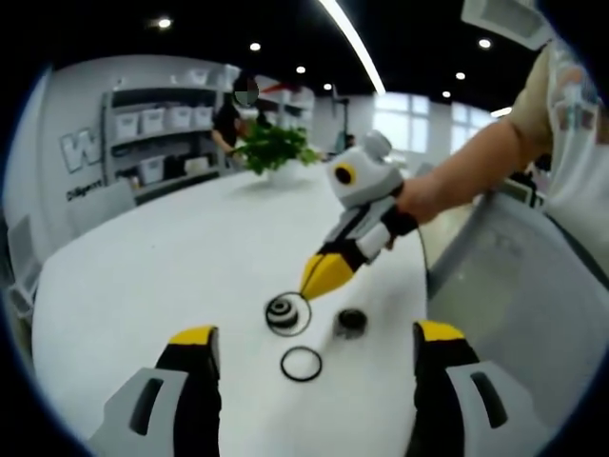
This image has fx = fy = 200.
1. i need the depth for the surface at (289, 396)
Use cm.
That's 15 centimetres.
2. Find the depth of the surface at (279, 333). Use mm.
Its depth is about 223 millimetres.
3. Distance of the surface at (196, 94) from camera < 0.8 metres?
No
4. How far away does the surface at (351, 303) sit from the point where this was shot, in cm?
27 centimetres, roughly.
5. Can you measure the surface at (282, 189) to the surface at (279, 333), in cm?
Estimated: 71 centimetres.
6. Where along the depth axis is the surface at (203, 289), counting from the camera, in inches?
That's 11 inches.
